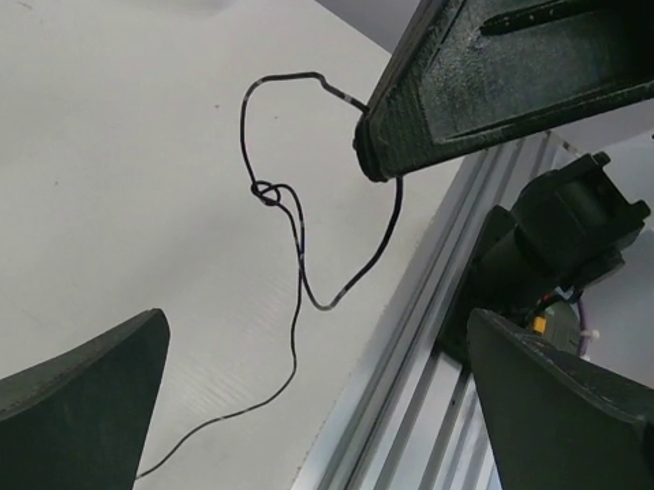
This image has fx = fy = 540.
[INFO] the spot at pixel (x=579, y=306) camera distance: 53.8 cm
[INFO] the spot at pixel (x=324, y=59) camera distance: 60.6 cm
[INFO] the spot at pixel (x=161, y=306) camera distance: 36.8 cm
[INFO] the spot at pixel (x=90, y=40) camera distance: 48.1 cm
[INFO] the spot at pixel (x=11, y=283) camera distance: 33.6 cm
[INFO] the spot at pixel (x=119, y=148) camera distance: 42.8 cm
